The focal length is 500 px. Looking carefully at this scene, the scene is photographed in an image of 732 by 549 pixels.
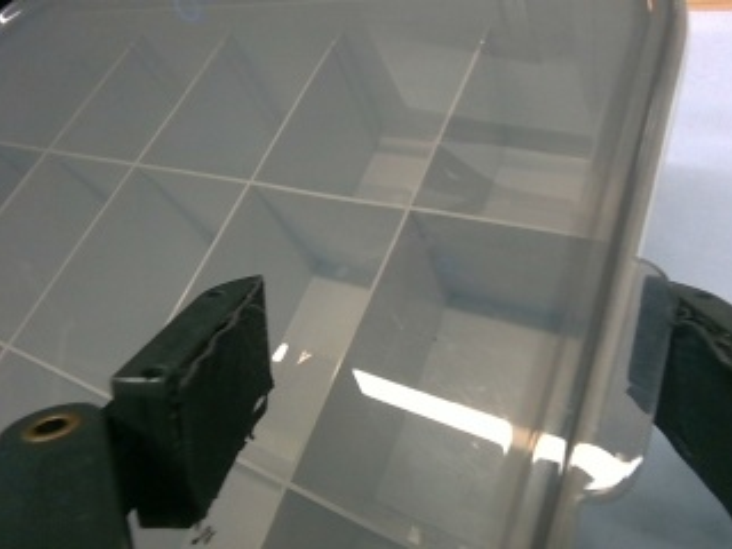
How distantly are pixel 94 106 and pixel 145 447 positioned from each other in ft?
0.745

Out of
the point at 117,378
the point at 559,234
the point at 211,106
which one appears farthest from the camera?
the point at 211,106

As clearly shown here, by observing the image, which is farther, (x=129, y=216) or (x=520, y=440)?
(x=129, y=216)

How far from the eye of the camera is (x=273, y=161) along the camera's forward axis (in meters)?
0.180

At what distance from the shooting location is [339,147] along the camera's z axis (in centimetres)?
20.8

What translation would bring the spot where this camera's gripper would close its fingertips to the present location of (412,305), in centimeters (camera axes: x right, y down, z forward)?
(-0.3, 0.1, 4.3)

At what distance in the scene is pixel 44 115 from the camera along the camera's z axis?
25.5 cm

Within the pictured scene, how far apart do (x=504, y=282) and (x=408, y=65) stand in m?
0.098

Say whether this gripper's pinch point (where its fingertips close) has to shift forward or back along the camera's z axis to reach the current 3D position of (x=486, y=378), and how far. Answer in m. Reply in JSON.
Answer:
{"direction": "forward", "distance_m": 0.055}

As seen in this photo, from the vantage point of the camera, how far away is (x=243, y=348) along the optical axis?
0.281 feet

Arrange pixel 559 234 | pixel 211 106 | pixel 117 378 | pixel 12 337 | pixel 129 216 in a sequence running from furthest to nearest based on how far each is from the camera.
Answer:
1. pixel 211 106
2. pixel 129 216
3. pixel 12 337
4. pixel 559 234
5. pixel 117 378

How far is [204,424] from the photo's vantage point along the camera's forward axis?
0.074 meters

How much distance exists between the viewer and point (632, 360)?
0.268ft

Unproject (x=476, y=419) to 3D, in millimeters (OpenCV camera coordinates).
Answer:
(37, 48, 161)

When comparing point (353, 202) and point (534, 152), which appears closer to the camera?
point (353, 202)

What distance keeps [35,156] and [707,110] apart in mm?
296

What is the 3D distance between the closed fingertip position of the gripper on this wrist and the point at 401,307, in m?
0.037

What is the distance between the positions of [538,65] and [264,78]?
0.129 meters

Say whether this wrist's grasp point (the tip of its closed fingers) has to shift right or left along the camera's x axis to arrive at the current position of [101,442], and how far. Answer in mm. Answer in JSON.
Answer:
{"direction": "left", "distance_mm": 51}

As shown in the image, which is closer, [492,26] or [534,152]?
[492,26]

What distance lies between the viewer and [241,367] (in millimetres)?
85

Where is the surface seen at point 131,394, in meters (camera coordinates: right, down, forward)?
(-0.030, 0.016, 0.067)

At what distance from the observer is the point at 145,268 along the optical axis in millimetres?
213

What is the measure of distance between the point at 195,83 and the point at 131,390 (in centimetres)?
18.6

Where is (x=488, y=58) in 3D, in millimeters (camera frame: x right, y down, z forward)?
(42, -74, 167)

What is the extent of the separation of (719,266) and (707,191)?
3.1 centimetres

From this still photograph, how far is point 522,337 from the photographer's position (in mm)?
168
